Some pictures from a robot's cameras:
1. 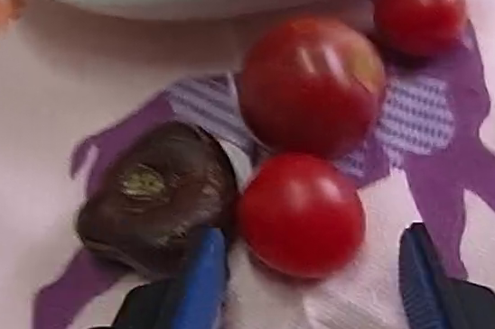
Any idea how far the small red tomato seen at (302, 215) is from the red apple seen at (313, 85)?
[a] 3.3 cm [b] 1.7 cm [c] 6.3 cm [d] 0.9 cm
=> [a] 3.3 cm
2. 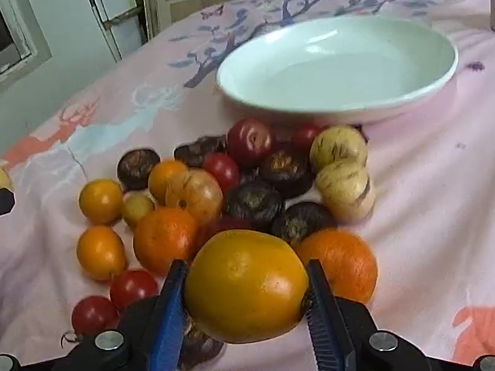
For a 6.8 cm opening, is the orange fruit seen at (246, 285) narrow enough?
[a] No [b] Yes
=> [b] Yes
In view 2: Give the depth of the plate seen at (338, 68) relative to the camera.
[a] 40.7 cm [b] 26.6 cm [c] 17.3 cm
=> [a] 40.7 cm
